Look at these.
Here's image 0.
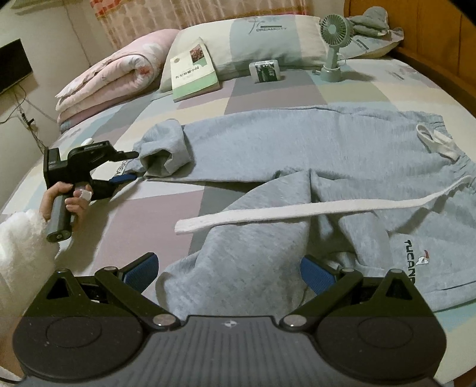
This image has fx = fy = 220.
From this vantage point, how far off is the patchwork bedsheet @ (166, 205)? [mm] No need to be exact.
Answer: 337 millimetres
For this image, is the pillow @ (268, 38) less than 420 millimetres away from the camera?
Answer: No
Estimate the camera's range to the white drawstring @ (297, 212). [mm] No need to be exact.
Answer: 167 millimetres
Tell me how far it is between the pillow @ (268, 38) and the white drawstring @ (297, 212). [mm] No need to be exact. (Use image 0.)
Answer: 703 millimetres
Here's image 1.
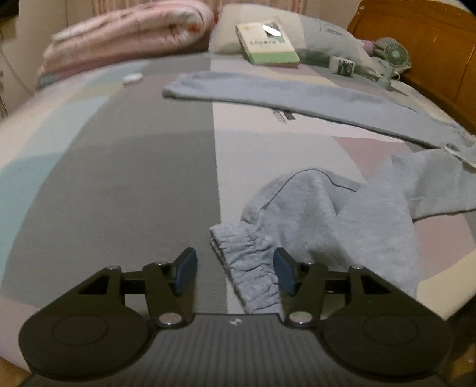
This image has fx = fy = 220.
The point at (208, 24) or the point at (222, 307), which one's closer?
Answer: The point at (222, 307)
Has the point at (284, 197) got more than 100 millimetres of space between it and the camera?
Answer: Yes
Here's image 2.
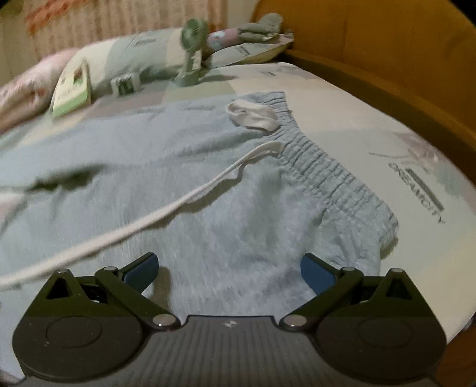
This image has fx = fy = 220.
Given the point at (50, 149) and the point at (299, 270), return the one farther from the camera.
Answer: The point at (50, 149)
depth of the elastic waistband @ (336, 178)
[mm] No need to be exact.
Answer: 171 millimetres
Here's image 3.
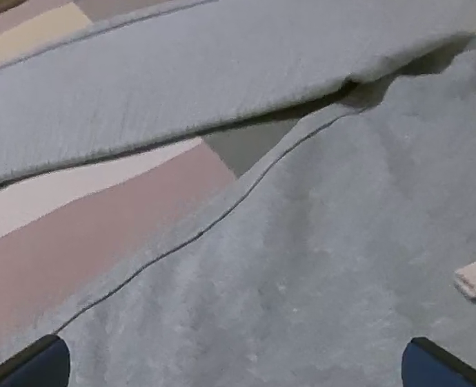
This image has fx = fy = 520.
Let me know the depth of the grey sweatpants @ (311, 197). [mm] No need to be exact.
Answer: 260 millimetres
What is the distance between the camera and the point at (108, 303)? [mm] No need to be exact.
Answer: 226 millimetres
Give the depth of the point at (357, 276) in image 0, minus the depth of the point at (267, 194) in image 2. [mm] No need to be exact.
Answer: -105 millimetres
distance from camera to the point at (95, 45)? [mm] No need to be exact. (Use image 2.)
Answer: 623 millimetres
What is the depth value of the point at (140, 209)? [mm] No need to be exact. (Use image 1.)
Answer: 187 millimetres
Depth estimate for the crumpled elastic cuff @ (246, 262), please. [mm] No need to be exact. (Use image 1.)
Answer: 150 millimetres
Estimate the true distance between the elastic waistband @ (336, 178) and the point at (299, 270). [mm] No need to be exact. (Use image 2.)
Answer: 85 millimetres
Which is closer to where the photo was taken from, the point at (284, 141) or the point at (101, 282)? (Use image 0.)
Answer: The point at (101, 282)
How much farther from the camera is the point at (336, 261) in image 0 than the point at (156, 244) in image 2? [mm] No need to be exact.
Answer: 26 millimetres
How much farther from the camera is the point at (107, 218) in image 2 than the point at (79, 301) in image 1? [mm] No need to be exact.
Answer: 135 millimetres
